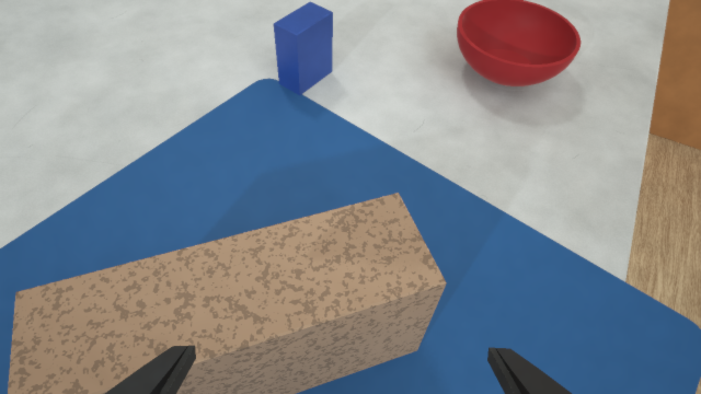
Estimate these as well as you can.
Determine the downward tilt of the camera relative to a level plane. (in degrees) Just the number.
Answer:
52
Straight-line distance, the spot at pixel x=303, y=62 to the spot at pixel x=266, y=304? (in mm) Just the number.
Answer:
216
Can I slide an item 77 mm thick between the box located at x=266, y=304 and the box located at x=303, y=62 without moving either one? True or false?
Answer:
true
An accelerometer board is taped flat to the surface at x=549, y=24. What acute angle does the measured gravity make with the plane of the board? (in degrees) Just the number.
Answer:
15
